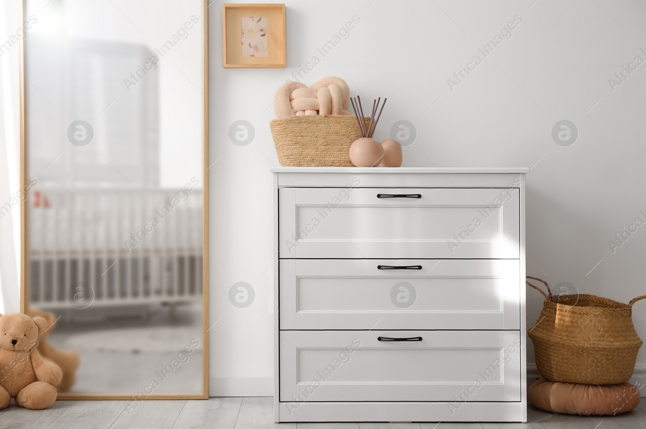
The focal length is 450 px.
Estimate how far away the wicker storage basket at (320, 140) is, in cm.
178.3
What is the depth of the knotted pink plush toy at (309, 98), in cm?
186.7
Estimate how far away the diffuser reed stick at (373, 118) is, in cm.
183.1
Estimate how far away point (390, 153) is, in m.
1.770
